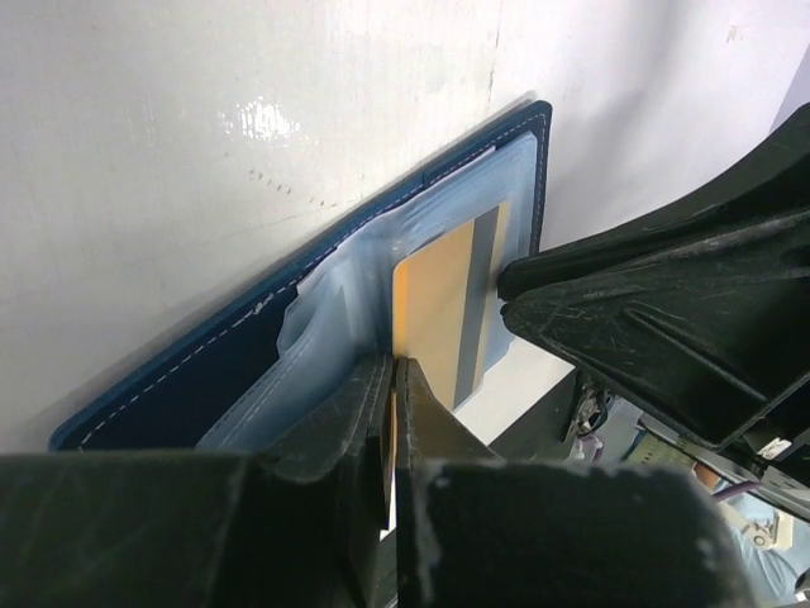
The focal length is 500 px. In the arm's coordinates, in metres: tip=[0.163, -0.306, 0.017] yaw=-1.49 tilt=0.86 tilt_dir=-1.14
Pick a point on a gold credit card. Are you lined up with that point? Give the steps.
Gold credit card: pixel (446, 281)
Going straight down, the gripper lands at: (371, 343)
Offset right in the picture ≈ 0.024 m
Offset up in the picture ≈ 0.015 m
Picture right, in the arm's axes = (cos(yaw), sin(yaw)) = (cos(-1.49), sin(-1.49)) = (0.081, -0.997)
Picture up, in the arm's axes = (-sin(yaw), cos(yaw)) = (0.997, 0.081)
Move = offset right × picture right + offset up × picture up = 0.024 × (0.081, -0.997) + 0.015 × (0.997, 0.081) = (0.017, -0.023) m
New position = tip + move = (0.163, -0.306) + (0.017, -0.023) = (0.180, -0.329) m
Length of the move = √(0.017² + (-0.023)²) = 0.029 m
Lined up (within 0.02 m)? 0.029 ≥ 0.02, so no
